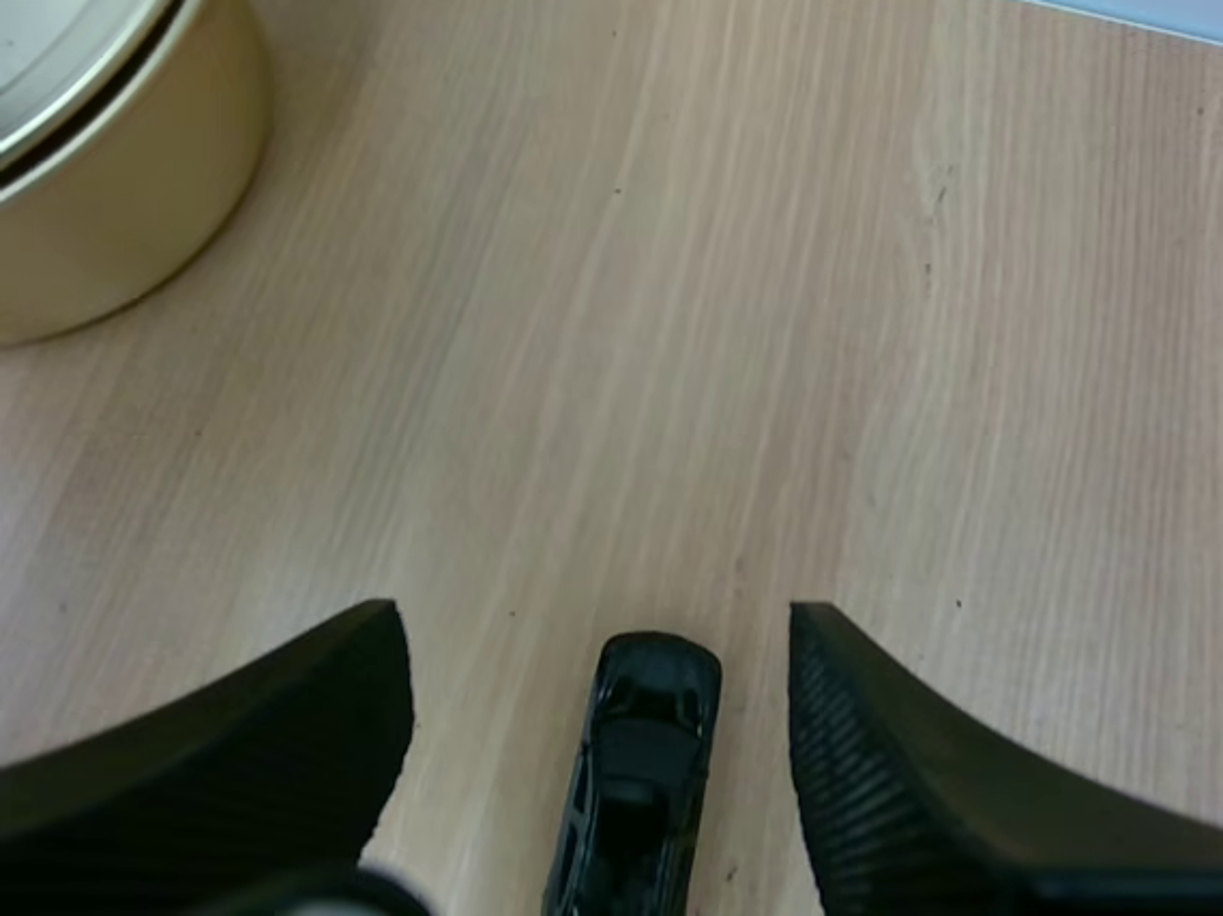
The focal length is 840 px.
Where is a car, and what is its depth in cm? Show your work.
Position in the image: (634, 766)
Endpoints: (574, 768), (703, 792)
Span in pixels = √((703 - 574)² + (792 - 768)²) = 131 px
True span ≈ 2.6 cm
Depth = focal length · true span / span in pixels = 840 · 2.6 / 131 = 16.7 cm
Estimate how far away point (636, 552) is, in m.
0.197
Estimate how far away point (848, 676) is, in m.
0.094
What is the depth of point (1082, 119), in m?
0.238
